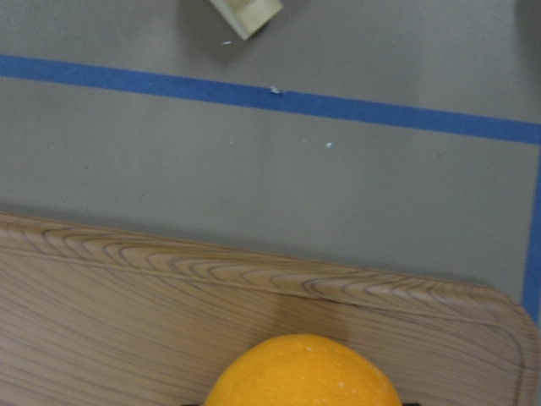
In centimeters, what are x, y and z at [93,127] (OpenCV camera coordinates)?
(-8.2, -3.6, 18.2)

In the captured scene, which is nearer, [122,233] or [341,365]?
[341,365]

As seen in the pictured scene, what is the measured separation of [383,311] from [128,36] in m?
0.17

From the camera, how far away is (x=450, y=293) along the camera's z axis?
17.8cm

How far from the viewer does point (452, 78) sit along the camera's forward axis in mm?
188

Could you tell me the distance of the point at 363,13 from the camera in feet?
0.61

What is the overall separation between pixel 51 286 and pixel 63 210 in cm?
3.5

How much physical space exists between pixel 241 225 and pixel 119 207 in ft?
0.19

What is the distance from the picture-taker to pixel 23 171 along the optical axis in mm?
182

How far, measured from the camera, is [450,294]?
178 millimetres

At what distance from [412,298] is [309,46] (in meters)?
0.12

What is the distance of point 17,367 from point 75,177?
0.283 feet

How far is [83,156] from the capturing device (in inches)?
7.18

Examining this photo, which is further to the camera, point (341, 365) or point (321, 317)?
point (321, 317)

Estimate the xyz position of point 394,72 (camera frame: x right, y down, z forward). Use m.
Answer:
(0.059, -0.063, 0.187)

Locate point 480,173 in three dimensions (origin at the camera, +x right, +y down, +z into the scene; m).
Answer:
(0.101, -0.015, 0.189)

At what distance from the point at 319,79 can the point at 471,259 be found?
0.371 ft

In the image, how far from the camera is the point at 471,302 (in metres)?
0.18

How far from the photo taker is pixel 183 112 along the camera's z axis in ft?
0.60

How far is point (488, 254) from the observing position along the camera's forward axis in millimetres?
190
